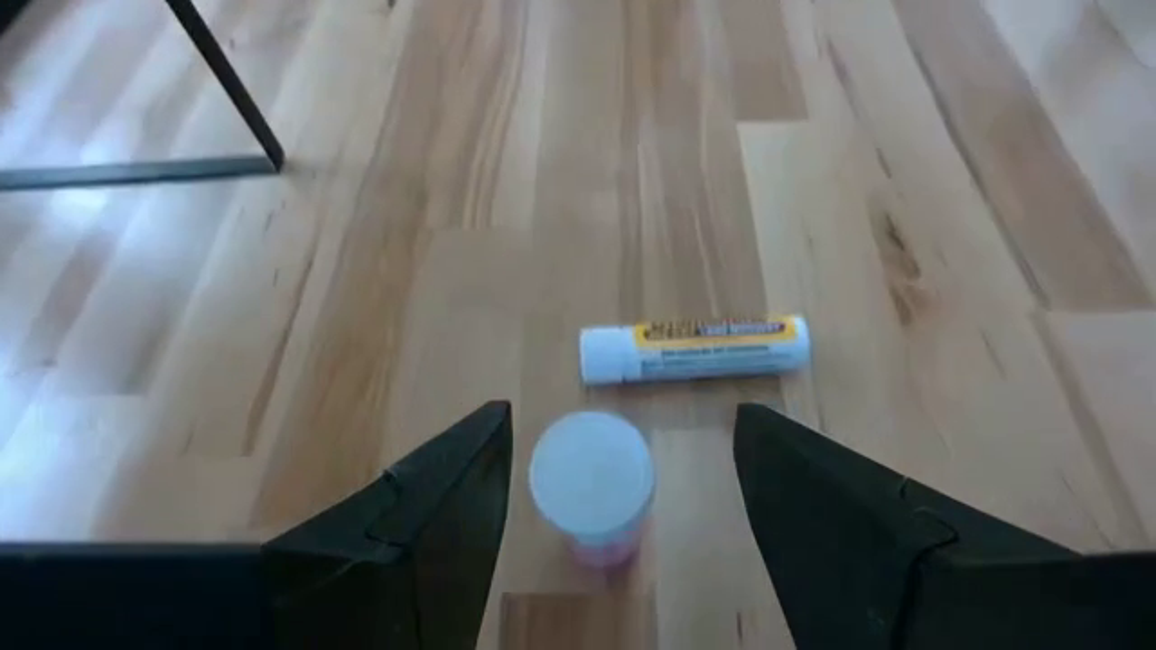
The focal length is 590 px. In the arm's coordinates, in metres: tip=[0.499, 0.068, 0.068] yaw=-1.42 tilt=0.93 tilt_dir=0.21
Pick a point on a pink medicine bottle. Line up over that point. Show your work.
Pink medicine bottle: pixel (591, 486)
Going straight down, the gripper lands at: (636, 461)
Gap right in the picture: about -0.010 m
Gap up in the picture: about -0.005 m
Picture right, in the arm's axes = (cos(yaw), sin(yaw)) = (cos(-1.42), sin(-1.42)) = (0.150, -0.989)
Picture up, in the arm's axes = (-sin(yaw), cos(yaw)) = (0.989, 0.150)
Move = gap right * picture right + gap up * picture up = -0.010 * (0.150, -0.989) + (-0.005) * (0.989, 0.150) = (-0.006, 0.009) m
New position = tip + move = (0.499, 0.068) + (-0.006, 0.009) = (0.493, 0.077) m
Length of the move = sqrt((-0.006)^2 + 0.009^2) = 0.011 m
Lined up before moving (within 0.02 m)? 0.011 < 0.02, so yes
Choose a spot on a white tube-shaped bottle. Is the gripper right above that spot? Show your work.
White tube-shaped bottle: pixel (696, 349)
Going straight down, the gripper lands at: (636, 461)
Gap right in the picture: about 0.021 m
Gap up in the picture: about 0.053 m
Picture right, in the arm's axes = (cos(yaw), sin(yaw)) = (cos(-1.42), sin(-1.42)) = (0.150, -0.989)
Picture up, in the arm's axes = (-sin(yaw), cos(yaw)) = (0.989, 0.150)
Move = gap right * picture right + gap up * picture up = 0.021 * (0.150, -0.989) + 0.053 * (0.989, 0.150) = (0.056, -0.013) m
New position = tip + move = (0.499, 0.068) + (0.056, -0.013) = (0.555, 0.055) m
Length of the move = sqrt(0.056^2 + (-0.013)^2) = 0.057 m
Lined up (within 0.02 m)? 0.057 >= 0.02, so no
